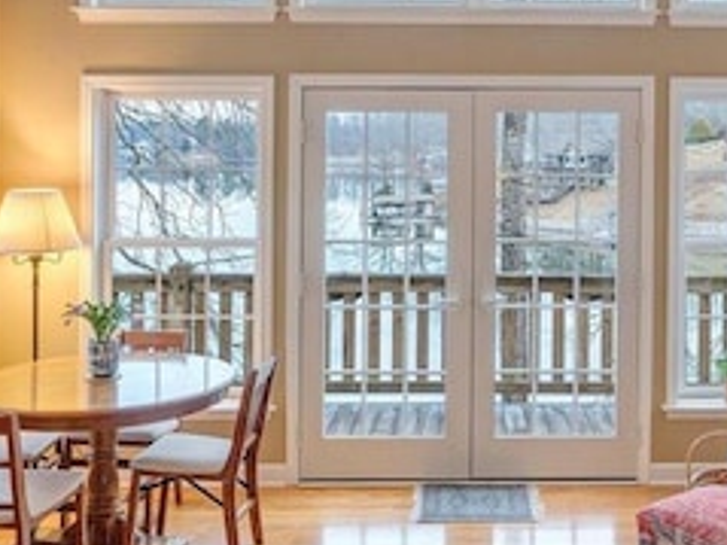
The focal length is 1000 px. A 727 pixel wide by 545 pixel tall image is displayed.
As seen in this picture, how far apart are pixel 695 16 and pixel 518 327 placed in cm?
183

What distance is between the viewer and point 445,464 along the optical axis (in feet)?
17.4

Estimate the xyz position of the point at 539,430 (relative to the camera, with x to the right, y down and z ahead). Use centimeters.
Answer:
(92, 80, 524)

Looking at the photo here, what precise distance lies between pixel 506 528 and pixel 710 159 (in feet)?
6.84

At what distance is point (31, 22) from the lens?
5183 mm

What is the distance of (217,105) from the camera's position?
523cm

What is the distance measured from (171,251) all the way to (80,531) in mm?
1565

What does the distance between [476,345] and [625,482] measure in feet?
3.39

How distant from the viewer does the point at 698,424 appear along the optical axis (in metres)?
5.18

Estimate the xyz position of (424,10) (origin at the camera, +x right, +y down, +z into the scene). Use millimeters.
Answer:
(313, -1330, 4960)

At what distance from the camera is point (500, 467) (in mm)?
5271

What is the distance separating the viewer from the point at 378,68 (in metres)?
5.04

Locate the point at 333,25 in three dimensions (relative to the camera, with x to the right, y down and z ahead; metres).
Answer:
(-0.15, -1.26, 5.03)

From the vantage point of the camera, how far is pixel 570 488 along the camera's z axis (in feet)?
17.0

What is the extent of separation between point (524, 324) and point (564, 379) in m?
0.35

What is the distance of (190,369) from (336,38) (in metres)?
1.79

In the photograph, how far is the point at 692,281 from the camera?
5124 millimetres

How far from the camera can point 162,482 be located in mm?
4454
